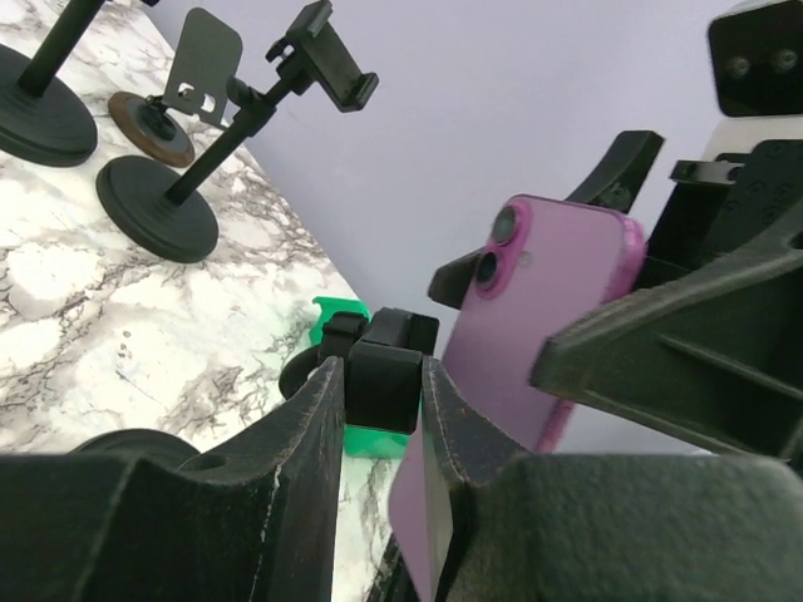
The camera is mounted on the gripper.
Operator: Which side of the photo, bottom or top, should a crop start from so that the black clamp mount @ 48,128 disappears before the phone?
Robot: Top
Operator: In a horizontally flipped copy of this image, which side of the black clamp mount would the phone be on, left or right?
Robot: Left
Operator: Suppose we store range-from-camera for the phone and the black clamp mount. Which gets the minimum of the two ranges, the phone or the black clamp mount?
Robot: The phone
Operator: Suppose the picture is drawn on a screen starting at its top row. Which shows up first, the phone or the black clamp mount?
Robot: The black clamp mount
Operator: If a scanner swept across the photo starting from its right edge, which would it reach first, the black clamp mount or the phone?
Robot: The phone
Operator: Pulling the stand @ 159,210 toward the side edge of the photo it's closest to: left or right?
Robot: Left
